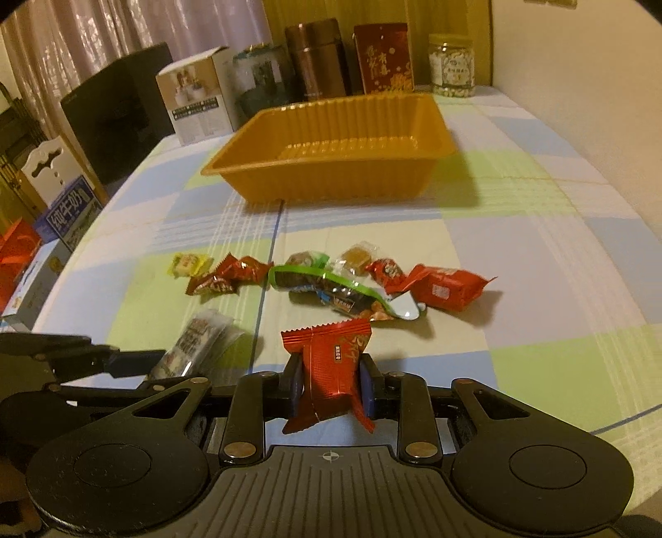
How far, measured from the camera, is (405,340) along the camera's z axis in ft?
0.686

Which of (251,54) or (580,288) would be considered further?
(251,54)

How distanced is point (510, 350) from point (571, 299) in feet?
0.265

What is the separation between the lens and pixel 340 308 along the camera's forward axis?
22.3 centimetres

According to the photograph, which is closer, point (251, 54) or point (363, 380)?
point (363, 380)

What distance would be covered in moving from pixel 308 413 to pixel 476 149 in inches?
16.21

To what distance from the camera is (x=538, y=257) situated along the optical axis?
23.4 centimetres

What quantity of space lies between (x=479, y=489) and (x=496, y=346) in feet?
0.567

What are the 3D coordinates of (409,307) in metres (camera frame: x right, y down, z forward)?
(0.050, 0.014, 0.196)

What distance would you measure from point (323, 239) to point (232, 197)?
0.555 ft

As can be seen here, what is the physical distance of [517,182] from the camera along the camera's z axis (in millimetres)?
310

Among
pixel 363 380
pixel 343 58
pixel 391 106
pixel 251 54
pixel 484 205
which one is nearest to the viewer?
pixel 363 380

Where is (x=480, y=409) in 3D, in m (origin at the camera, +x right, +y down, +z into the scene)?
(0.038, 0.032, 0.069)

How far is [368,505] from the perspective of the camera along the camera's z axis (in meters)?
0.043

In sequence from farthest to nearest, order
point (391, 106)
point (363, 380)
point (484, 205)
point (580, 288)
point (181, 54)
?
1. point (181, 54)
2. point (391, 106)
3. point (484, 205)
4. point (580, 288)
5. point (363, 380)

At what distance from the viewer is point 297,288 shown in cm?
23.3

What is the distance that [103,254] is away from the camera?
363mm

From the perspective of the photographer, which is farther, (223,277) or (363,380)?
(223,277)

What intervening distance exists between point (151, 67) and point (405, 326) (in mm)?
1018

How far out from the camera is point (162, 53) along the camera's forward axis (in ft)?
2.269

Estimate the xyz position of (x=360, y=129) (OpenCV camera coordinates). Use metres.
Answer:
(0.044, -0.234, 0.421)

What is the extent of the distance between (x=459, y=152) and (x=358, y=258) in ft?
0.822

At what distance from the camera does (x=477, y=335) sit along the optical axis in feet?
0.655
